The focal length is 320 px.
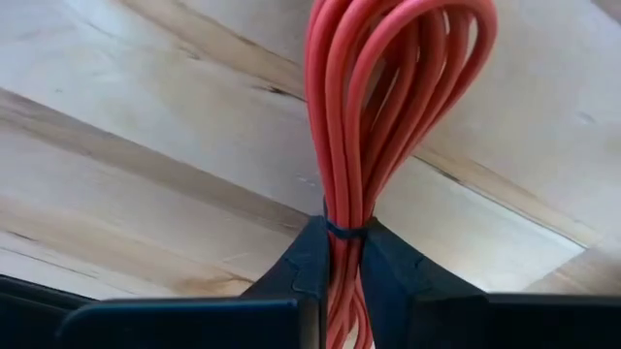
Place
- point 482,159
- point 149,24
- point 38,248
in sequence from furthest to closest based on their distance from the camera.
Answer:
point 38,248, point 482,159, point 149,24

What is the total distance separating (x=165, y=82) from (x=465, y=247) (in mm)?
111

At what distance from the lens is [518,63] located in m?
0.078

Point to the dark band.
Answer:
(345, 231)

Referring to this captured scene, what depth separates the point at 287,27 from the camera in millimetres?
74

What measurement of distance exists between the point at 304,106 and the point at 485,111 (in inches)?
1.96

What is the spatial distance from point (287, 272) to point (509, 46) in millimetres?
75

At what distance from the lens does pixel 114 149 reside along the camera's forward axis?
9.2cm

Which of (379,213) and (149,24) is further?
(379,213)

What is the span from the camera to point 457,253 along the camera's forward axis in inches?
4.57

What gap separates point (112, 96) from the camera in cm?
8.2

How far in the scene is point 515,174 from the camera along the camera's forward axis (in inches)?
3.77

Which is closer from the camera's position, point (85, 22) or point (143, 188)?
point (85, 22)

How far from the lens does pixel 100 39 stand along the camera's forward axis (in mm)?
75

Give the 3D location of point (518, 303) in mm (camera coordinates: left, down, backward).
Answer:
(-23, 14, -35)

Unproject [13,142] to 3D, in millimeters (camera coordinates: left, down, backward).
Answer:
(88, -10, -90)

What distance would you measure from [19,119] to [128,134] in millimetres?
29

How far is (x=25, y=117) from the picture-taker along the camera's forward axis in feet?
0.282
